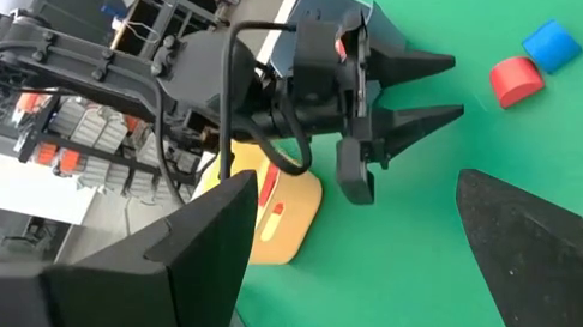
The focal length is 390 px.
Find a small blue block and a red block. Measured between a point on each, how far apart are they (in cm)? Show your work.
Small blue block: at (552, 48), depth ≈ 30.4 cm
Red block: at (515, 76), depth ≈ 31.7 cm
Gap in the image plane ≈ 3.1 cm
Depth gap = 31.7 − 30.4 = 1.3 cm
Straight-line distance = √(gap in the image plane² + depth gap²) = √(3.1² + 1.3²) = 3.4 cm
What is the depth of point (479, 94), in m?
0.364
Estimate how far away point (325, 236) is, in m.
0.457
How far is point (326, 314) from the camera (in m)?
0.408
